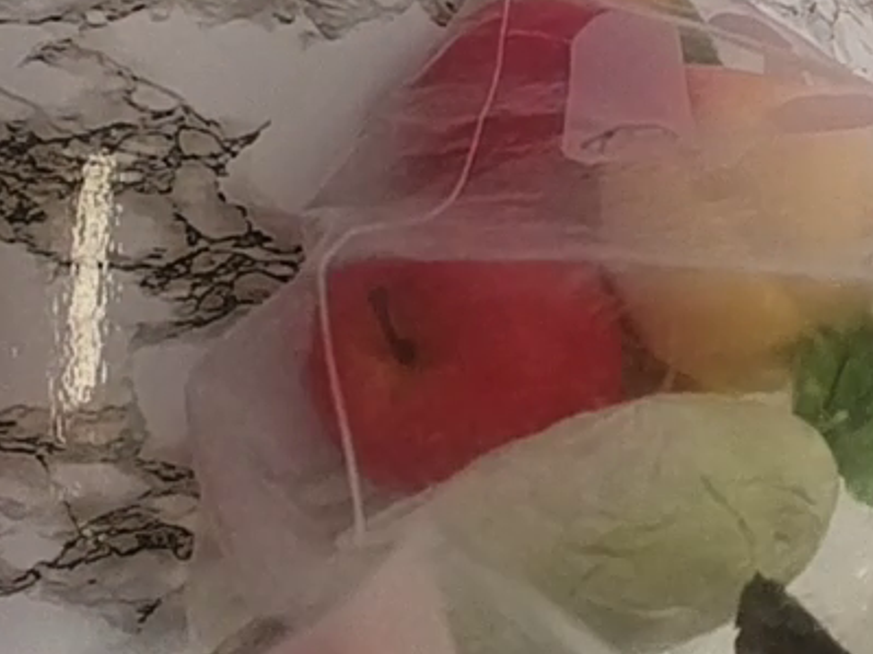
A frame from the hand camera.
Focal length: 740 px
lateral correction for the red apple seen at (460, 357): left
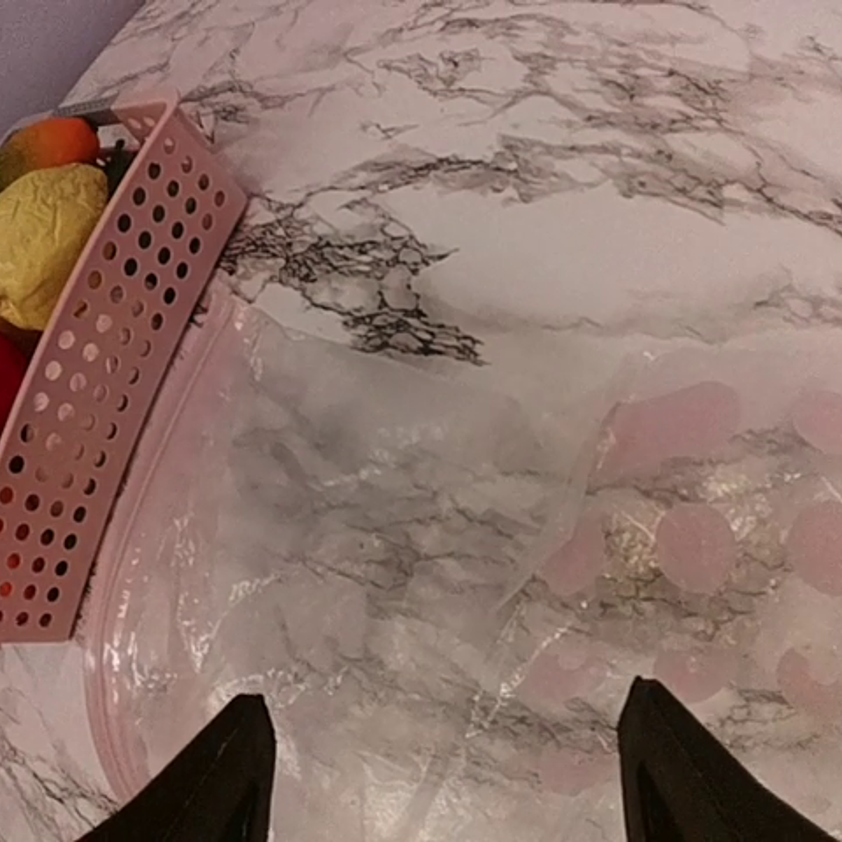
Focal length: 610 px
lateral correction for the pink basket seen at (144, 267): left
